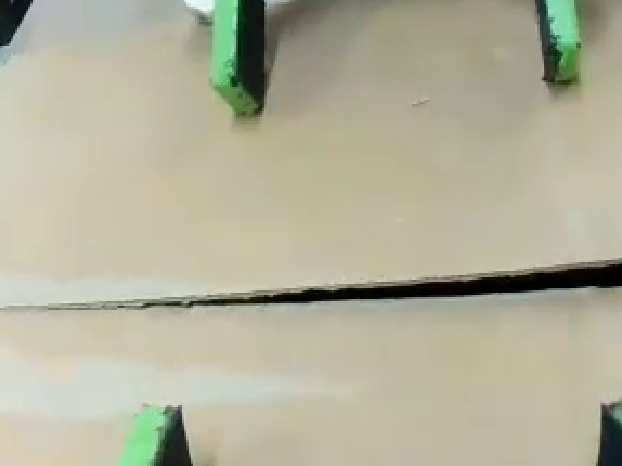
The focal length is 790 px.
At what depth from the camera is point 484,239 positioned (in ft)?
0.606

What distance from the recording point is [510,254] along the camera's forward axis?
180mm

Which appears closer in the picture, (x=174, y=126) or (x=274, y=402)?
(x=274, y=402)

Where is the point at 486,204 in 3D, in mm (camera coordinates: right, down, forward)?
(43, -7, 191)

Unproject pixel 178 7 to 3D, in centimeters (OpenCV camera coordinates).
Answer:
(-8.5, -14.2, 48.0)

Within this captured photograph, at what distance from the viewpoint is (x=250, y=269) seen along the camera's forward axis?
7.34 inches

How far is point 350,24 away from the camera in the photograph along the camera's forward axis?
249 mm

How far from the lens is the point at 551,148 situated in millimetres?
196

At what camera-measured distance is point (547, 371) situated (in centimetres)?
14.4

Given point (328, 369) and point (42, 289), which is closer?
point (328, 369)

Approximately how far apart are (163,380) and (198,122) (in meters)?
0.091

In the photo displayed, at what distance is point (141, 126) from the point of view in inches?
8.98

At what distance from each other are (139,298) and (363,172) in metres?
0.068

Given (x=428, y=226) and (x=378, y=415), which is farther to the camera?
(x=428, y=226)

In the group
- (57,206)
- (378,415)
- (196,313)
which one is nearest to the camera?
(378,415)

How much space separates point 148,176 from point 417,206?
74 millimetres

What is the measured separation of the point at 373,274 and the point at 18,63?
0.543 feet

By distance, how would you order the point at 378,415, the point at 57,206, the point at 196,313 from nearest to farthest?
the point at 378,415
the point at 196,313
the point at 57,206

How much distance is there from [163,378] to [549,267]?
90 mm

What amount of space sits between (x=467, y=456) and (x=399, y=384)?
20mm

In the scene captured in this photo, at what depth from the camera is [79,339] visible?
176mm

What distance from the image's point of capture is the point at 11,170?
222 millimetres

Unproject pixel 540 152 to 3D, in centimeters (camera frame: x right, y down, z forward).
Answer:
(6.0, -2.1, 19.7)
